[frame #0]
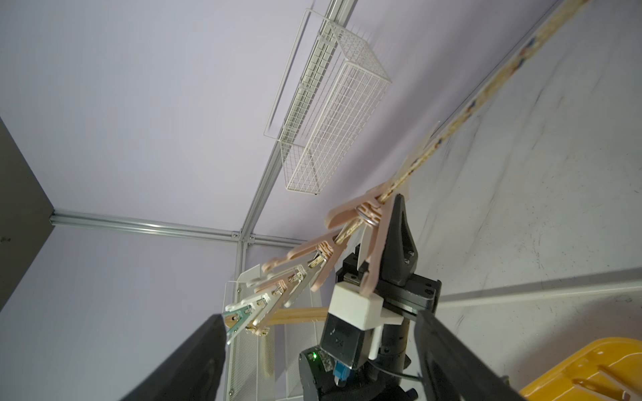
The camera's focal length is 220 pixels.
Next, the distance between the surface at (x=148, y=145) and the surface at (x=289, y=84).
Roughly 14.7 inches.
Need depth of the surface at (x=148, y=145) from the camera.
Roughly 21.5 inches.
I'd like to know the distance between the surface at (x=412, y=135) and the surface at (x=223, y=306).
Roughly 30.1 inches.
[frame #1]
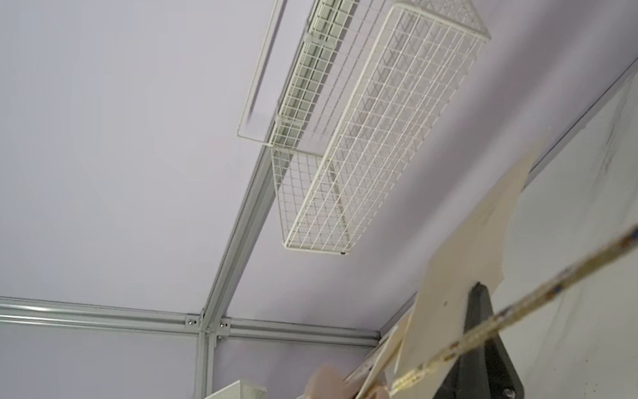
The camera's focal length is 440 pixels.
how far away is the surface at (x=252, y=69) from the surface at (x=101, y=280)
Roughly 19.1 inches.
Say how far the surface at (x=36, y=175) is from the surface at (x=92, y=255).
Roughly 6.9 inches.
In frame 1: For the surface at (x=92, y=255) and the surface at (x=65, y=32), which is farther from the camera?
The surface at (x=92, y=255).
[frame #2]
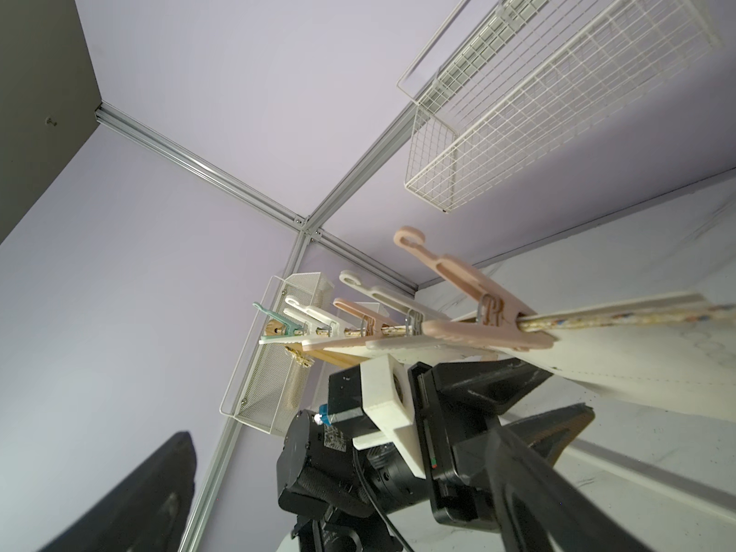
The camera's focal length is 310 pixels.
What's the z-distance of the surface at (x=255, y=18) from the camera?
Roughly 16.8 inches.
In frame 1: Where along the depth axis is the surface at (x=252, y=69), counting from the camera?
Roughly 20.0 inches.
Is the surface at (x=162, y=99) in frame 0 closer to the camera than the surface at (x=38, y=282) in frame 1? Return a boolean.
True
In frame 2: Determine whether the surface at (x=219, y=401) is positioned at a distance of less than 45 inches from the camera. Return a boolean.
True
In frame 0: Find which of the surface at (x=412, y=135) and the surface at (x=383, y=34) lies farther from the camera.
The surface at (x=412, y=135).
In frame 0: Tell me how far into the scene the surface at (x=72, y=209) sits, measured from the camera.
Roughly 26.6 inches.
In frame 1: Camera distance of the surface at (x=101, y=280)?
Roughly 30.6 inches.
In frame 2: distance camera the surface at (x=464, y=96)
Roughly 18.1 inches.
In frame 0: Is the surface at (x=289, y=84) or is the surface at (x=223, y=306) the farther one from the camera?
The surface at (x=223, y=306).
